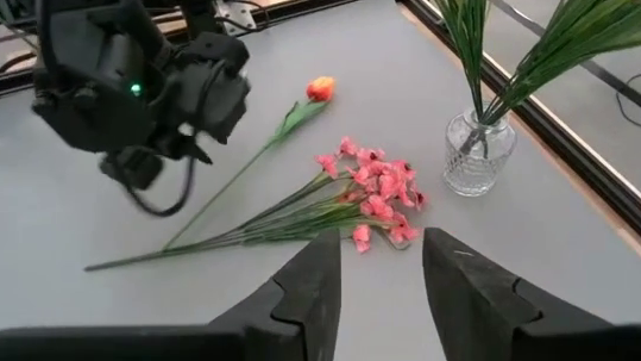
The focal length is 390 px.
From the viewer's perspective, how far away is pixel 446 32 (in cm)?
66.6

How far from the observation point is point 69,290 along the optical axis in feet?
1.423

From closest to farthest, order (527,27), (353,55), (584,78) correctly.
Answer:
(353,55), (584,78), (527,27)

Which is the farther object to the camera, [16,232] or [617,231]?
[16,232]

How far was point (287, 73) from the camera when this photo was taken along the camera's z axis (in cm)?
64.8

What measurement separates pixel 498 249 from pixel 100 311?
0.428 m

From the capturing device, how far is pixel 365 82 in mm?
612

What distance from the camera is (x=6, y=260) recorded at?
1.538 feet

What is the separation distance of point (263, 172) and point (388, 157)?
0.545 feet

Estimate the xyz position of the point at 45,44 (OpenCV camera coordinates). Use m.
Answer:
(-0.172, -0.085, 0.252)

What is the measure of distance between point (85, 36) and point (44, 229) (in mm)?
332

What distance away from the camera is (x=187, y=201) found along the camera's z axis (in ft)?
1.625

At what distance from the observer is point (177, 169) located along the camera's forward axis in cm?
53.1

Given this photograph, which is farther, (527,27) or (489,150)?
(527,27)

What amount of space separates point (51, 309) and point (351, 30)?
24.28 inches

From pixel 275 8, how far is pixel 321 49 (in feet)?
0.550

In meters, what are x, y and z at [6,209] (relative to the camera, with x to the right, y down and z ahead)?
(-0.405, 0.037, 0.521)

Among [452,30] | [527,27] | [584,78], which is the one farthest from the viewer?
[527,27]

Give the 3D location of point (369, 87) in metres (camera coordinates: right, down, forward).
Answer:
(0.078, -0.147, 0.604)

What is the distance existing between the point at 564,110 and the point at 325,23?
1618 mm

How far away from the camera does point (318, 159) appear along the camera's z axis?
0.505 metres

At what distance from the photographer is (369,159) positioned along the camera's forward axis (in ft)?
1.614

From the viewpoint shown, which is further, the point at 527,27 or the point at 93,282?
the point at 527,27
